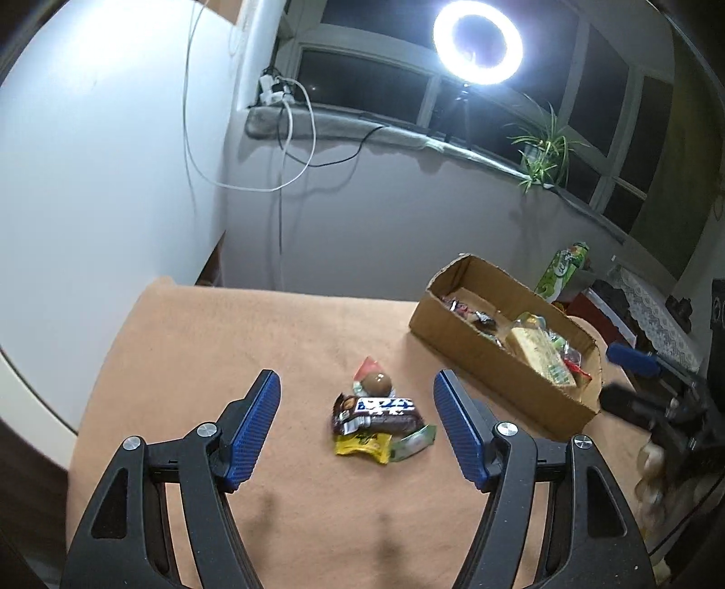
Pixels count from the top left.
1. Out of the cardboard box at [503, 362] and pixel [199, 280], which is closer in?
cardboard box at [503, 362]
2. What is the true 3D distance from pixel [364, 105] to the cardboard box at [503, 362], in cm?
135.4
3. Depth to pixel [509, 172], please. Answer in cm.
64.1
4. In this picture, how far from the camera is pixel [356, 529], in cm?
15.3
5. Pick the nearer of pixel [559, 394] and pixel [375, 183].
pixel [559, 394]
